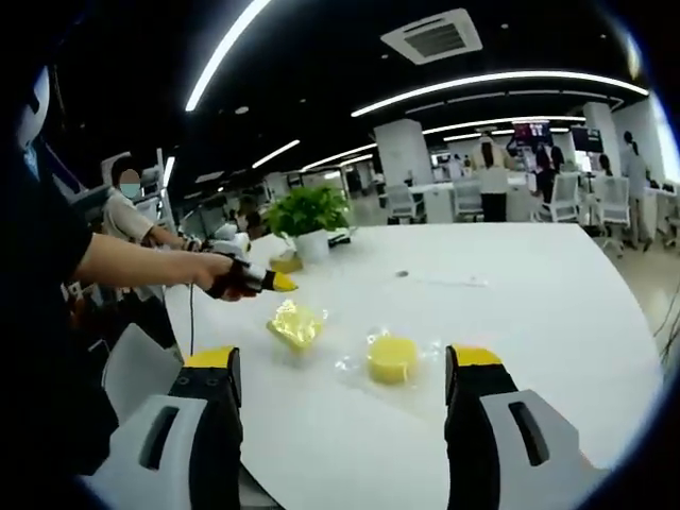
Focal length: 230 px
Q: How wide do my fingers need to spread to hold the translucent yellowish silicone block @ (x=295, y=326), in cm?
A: Best guess: 8 cm.
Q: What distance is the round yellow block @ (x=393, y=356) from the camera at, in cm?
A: About 30 cm from the camera.
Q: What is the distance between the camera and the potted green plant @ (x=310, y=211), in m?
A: Roughly 0.87 m from the viewpoint.
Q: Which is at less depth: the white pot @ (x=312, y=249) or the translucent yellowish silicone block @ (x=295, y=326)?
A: That would be the translucent yellowish silicone block.
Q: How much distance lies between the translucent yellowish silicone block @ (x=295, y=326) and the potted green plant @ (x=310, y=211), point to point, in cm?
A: They're about 57 cm apart.
